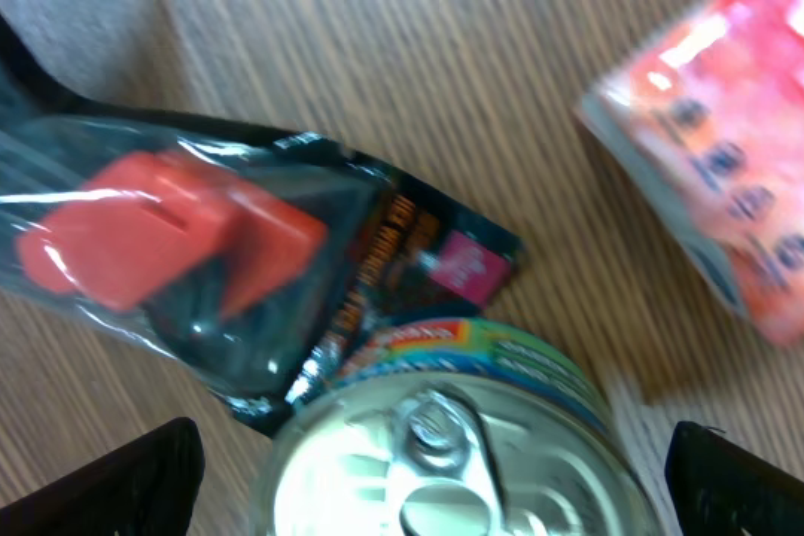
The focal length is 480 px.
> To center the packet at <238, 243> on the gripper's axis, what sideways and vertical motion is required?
The gripper should go 0.039m left and 0.035m up.
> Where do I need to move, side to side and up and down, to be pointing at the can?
0.004m right and 0.015m up.
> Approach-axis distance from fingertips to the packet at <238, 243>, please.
Roughly 0.018m ahead of the tips.
